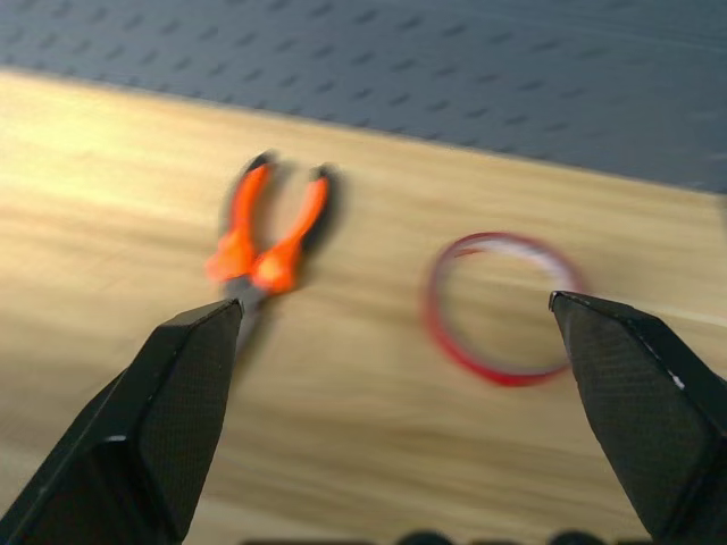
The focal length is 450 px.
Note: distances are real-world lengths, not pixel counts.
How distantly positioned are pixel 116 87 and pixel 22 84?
0.250 feet

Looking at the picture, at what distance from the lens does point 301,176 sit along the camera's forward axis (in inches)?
11.70

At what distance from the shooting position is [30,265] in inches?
9.94

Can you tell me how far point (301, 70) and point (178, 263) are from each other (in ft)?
0.484

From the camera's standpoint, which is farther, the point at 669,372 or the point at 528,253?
the point at 528,253

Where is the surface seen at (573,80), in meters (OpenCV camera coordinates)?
(0.128, -0.114, 0.265)

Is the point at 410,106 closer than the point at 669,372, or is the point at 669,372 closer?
the point at 669,372

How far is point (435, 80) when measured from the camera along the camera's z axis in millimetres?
280

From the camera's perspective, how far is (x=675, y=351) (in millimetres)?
71

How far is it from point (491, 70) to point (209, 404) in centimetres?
26.0

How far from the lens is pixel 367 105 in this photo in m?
0.305

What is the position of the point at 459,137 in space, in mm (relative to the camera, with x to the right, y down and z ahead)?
(71, -93, 313)

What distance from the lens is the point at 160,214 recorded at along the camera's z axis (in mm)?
277

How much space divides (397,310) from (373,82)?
0.494 ft

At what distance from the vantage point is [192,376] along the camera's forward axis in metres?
0.076

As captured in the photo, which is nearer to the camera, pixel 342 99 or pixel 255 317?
pixel 255 317

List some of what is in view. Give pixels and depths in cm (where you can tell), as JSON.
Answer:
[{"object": "pliers", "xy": [273, 270], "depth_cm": 23.2}, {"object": "tape", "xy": [499, 308]}]

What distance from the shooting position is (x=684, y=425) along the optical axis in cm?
6.4
